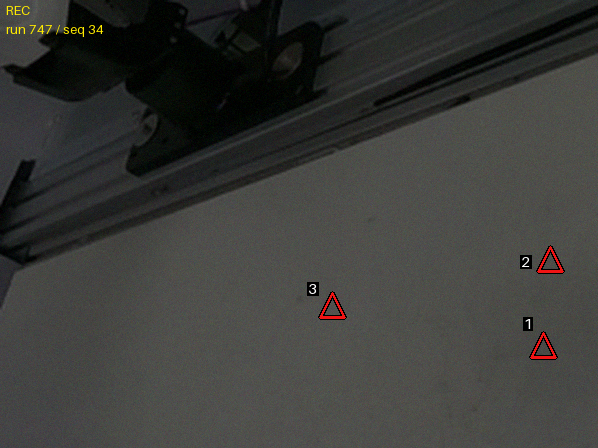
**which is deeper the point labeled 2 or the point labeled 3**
the point labeled 3

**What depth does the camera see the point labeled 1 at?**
about 35.4 cm

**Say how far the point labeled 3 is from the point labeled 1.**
about 13.3 cm

